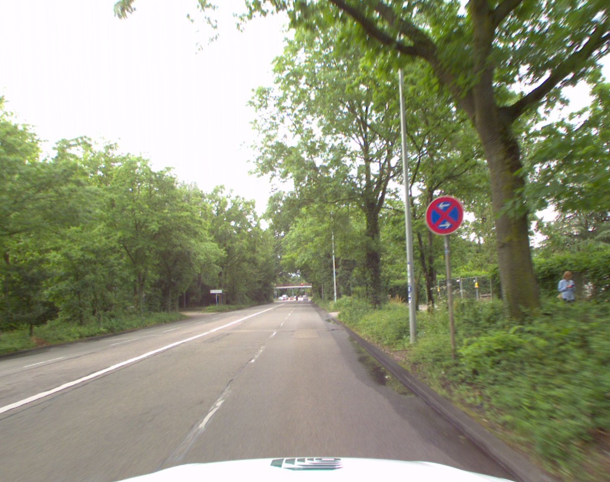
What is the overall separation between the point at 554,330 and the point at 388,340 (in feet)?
19.9

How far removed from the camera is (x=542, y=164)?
679 cm

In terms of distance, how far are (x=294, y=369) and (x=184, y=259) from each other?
28.8m

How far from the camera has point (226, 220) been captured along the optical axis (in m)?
57.8

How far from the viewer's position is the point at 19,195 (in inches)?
608

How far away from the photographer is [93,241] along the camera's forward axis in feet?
66.3

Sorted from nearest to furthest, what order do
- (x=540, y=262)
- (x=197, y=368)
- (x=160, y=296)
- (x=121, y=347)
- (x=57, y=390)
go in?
1. (x=57, y=390)
2. (x=197, y=368)
3. (x=121, y=347)
4. (x=540, y=262)
5. (x=160, y=296)

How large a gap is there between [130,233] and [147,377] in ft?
71.8

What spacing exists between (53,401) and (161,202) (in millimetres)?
25185

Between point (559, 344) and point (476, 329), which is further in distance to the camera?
point (476, 329)

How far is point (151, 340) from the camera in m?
16.0

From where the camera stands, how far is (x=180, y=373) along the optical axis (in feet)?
26.8

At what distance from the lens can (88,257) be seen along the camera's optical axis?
21.2m

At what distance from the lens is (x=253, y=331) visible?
60.6 feet

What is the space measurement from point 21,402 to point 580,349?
295 inches

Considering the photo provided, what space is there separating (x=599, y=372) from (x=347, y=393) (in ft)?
11.8

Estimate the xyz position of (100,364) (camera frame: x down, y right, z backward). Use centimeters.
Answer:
(280, -470, -955)

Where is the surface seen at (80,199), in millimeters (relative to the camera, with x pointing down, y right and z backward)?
(-1494, -8540, -16560)

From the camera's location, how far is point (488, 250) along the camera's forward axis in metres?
38.0

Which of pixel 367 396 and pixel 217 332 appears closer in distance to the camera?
pixel 367 396

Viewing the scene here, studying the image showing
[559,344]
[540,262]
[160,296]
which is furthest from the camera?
[160,296]

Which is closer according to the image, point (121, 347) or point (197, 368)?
point (197, 368)

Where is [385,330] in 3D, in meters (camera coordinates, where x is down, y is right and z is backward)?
(2.54, 2.28, -12.08)
